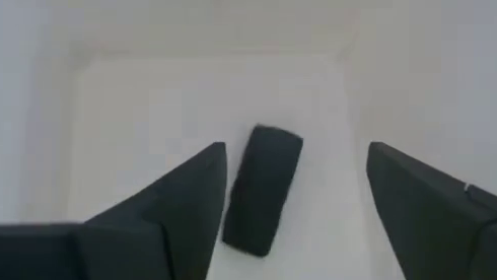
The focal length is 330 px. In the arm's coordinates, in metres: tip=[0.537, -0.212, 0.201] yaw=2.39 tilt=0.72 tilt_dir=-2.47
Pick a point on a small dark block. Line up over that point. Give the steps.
Small dark block: pixel (263, 188)
Going straight down, the gripper lands at: (248, 204)
Gap right in the image ≈ 0.012 m
Gap up in the image ≈ 0.012 m
Image right, in the arm's axes = (cos(yaw), sin(yaw)) = (cos(2.39), sin(2.39)) = (-0.731, 0.683)
Image up, in the arm's axes = (-sin(yaw), cos(yaw)) = (-0.683, -0.731)
Move = gap right × image right + gap up × image up = 0.012 × (-0.731, 0.683) + 0.012 × (-0.683, -0.731) = (-0.017, -0.001) m
New position = tip + move = (0.537, -0.212) + (-0.017, -0.001) = (0.520, -0.213) m
Distance to move = √((-0.017)² + (-0.001)²) = 0.017 m
Already lined up (within 0.02 m)? 0.017 < 0.02, so yes
